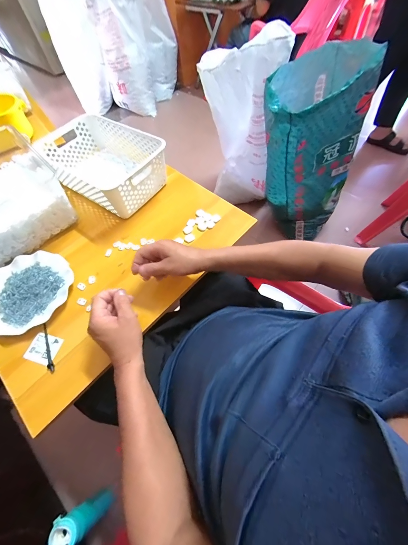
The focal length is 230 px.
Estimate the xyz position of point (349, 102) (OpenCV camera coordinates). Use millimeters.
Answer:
(446, -520, 673)

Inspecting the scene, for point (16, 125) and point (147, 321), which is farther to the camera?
point (16, 125)

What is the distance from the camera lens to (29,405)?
0.388 meters

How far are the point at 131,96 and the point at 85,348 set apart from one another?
1.953m

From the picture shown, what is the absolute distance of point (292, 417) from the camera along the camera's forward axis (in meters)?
0.197

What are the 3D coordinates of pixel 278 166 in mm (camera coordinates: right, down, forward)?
(269, -378, 796)

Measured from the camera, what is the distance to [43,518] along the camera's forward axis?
2.087 feet

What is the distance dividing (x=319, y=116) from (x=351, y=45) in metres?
0.216

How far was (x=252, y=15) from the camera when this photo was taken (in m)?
1.457

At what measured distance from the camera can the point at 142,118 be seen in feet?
6.115

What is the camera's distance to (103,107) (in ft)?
5.603

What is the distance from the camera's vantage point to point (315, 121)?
0.672 m

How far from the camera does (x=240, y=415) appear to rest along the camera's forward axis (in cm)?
24.0

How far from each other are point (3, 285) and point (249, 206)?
1037mm

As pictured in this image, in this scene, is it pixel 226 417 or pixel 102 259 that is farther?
pixel 102 259

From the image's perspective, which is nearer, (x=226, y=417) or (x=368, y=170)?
(x=226, y=417)

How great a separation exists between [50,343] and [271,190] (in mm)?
894

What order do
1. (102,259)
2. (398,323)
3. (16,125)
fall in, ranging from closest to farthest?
(398,323), (102,259), (16,125)

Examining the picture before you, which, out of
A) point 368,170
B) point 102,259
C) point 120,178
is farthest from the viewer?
point 368,170

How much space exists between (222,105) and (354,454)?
116.1cm

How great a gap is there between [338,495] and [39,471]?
95.3 centimetres

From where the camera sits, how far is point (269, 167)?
83.5cm

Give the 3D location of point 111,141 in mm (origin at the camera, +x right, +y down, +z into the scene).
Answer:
(-273, -389, 667)
